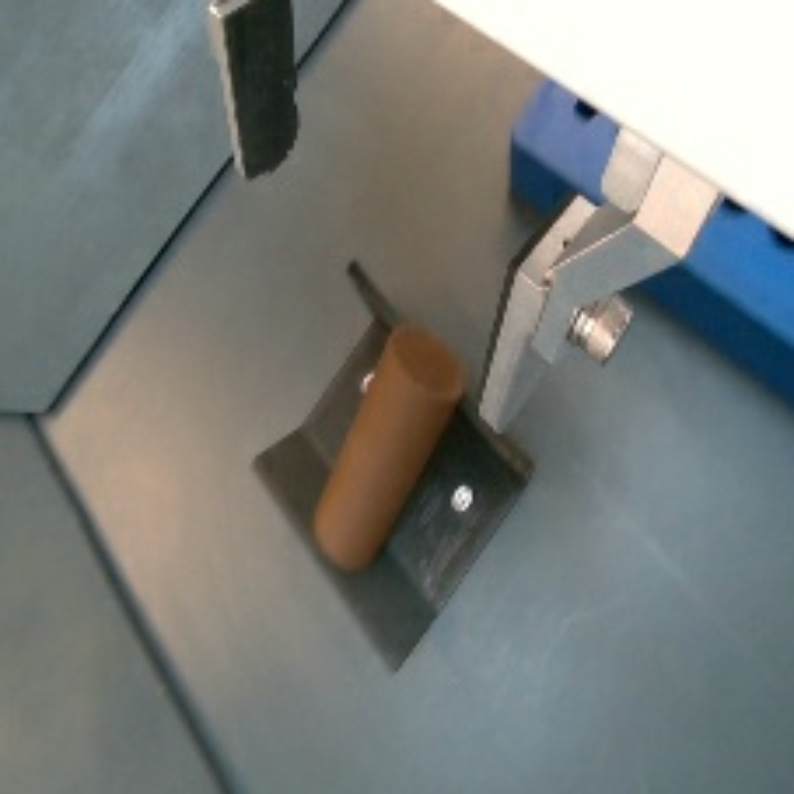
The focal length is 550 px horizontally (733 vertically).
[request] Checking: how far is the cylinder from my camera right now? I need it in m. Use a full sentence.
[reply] The cylinder has a depth from the camera of 0.246 metres.
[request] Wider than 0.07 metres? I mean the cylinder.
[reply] Nope
